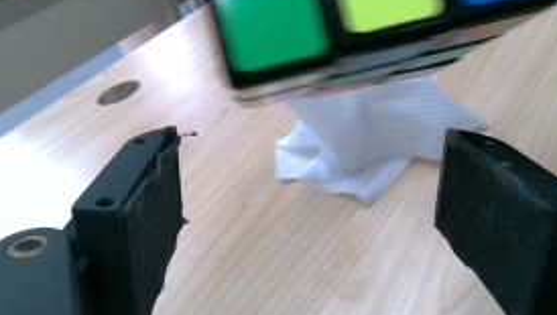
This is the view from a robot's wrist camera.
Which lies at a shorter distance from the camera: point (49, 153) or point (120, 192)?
Point (120, 192)
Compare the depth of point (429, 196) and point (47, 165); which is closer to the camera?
Point (429, 196)
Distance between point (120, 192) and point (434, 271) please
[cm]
17.0 cm
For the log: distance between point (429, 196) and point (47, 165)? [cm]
32.2 cm
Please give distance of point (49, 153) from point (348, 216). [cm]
30.0 cm
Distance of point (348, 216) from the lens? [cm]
24.7 cm
